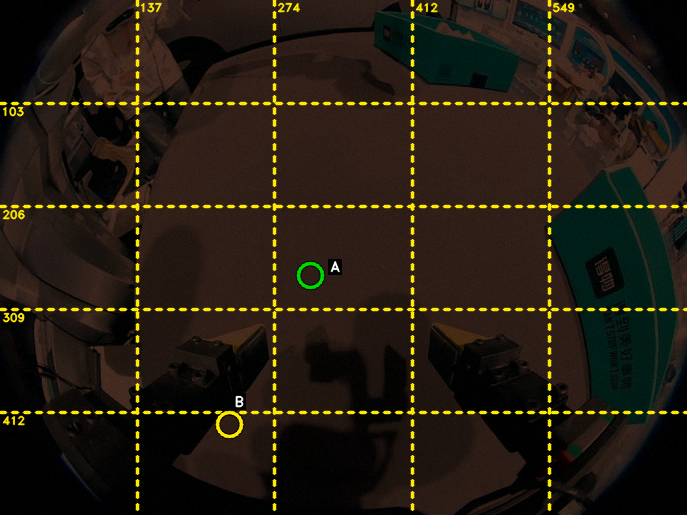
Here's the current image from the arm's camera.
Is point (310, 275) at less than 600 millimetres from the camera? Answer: Yes
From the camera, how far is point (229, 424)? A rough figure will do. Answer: Roughly 160 millimetres
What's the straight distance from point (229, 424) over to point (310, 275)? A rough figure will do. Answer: Roughly 194 millimetres
